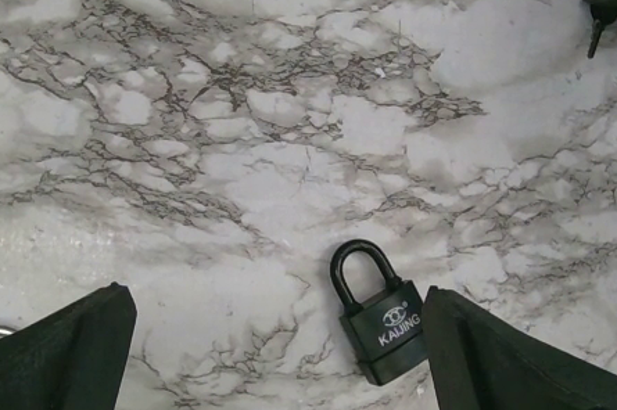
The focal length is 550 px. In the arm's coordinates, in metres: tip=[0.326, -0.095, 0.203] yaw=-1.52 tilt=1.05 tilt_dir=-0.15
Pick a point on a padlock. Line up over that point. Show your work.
Padlock: at (384, 330)
Spot straight below the gripper: (184, 305)
Offset right in the image ≈ 0.120 m
Offset up in the image ≈ -0.015 m
Image right, in the arm's axes = (cos(yaw), sin(yaw)) = (cos(-1.52), sin(-1.52)) = (0.051, -0.999)
Image up, in the arm's axes = (-sin(yaw), cos(yaw)) = (0.999, 0.051)
Move = offset right · image right + offset up · image up = 0.120 · (0.051, -0.999) + (-0.015) · (0.999, 0.051) = (-0.009, -0.121) m
New position = tip + move = (0.326, -0.095) + (-0.009, -0.121) = (0.317, -0.216) m
Distance to move = √((-0.009)² + (-0.121)²) = 0.121 m
Lined up before the move (within 0.02 m)? 0.121 ≥ 0.02, so no
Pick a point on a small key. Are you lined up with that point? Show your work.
Small key: at (603, 14)
Spot straight below the gripper: (184, 305)
Offset right in the image ≈ 0.336 m
Offset up in the image ≈ 0.241 m
Image right, in the arm's axes = (cos(yaw), sin(yaw)) = (cos(-1.52), sin(-1.52)) = (0.051, -0.999)
Image up, in the arm's axes = (-sin(yaw), cos(yaw)) = (0.999, 0.051)
Move = offset right · image right + offset up · image up = 0.336 · (0.051, -0.999) + 0.241 · (0.999, 0.051) = (0.258, -0.323) m
New position = tip + move = (0.326, -0.095) + (0.258, -0.323) = (0.584, -0.418) m
Distance to move = √(0.258² + (-0.323)²) = 0.413 m
Lined up (within 0.02 m)? 0.413 ≥ 0.02, so no
